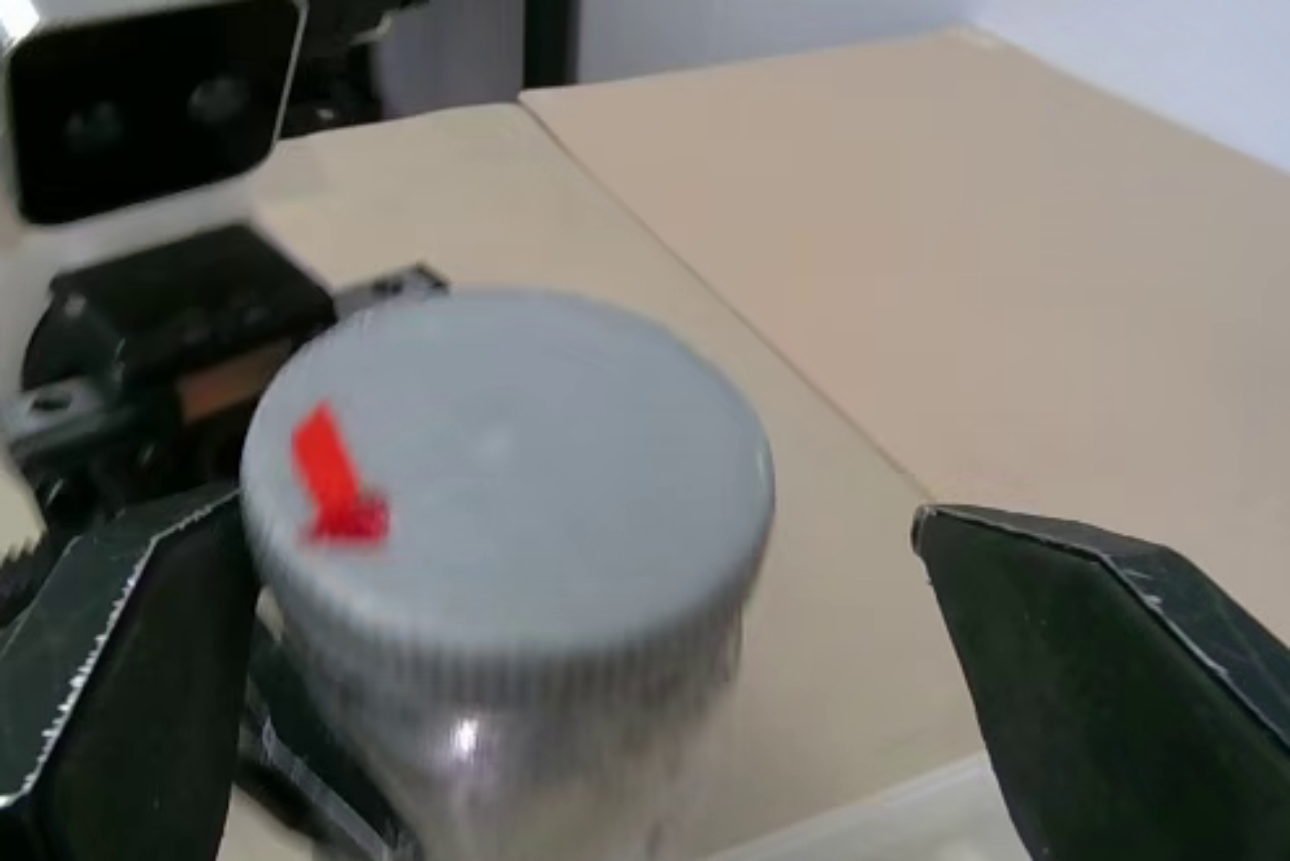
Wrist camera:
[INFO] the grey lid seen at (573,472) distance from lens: 3.6 in
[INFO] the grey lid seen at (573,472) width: 1.8 in
